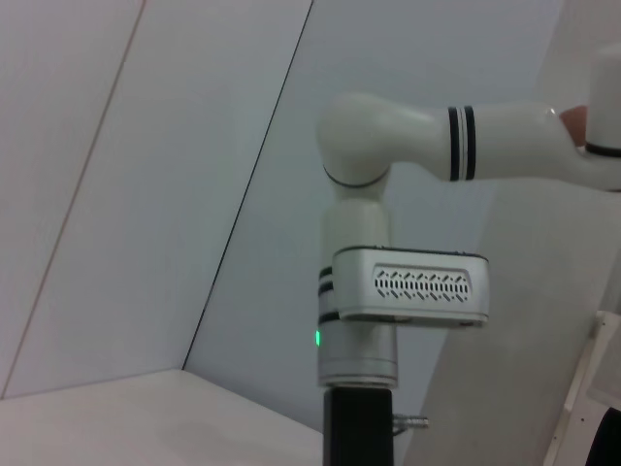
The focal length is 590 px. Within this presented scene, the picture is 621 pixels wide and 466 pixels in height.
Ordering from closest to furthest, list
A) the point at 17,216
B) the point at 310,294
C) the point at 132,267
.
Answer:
the point at 17,216 < the point at 132,267 < the point at 310,294

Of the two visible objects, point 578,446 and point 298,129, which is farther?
point 578,446

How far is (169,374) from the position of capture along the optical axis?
920 millimetres

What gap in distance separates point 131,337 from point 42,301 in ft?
0.65

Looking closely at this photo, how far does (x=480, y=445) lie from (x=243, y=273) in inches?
45.93

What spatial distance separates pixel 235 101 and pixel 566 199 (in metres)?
1.31

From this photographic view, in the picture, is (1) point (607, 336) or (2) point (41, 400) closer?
(2) point (41, 400)

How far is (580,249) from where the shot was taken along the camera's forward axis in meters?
1.80

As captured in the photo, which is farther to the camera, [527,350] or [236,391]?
[527,350]

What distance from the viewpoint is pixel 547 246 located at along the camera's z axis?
5.938ft

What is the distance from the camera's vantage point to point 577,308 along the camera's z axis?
5.881 feet

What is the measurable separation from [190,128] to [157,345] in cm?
32.7

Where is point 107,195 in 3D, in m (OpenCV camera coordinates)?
(-0.223, -0.046, 0.672)

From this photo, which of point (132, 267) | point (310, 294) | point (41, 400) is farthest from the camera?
point (310, 294)

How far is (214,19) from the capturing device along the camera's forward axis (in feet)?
2.51

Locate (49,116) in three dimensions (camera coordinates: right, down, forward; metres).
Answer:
(-0.240, -0.113, 0.564)

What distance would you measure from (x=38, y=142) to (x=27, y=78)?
0.200 ft

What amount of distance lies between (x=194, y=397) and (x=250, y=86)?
469 millimetres

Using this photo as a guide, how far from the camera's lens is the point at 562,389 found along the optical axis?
5.839ft

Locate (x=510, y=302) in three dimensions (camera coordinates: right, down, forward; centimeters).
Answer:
(62.8, 20.1, 180.6)

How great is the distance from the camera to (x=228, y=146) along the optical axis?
89.7cm

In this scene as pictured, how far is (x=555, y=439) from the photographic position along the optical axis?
5.785ft

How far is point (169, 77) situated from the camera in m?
0.71
